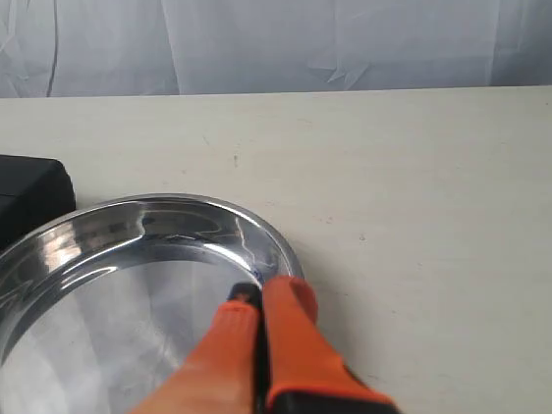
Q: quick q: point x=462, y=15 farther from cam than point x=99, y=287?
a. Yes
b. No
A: a
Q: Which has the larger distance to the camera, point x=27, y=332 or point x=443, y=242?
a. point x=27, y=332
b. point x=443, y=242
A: b
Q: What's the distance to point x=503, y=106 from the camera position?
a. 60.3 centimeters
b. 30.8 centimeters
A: a
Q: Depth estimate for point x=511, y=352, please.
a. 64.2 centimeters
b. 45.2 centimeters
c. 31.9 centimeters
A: c
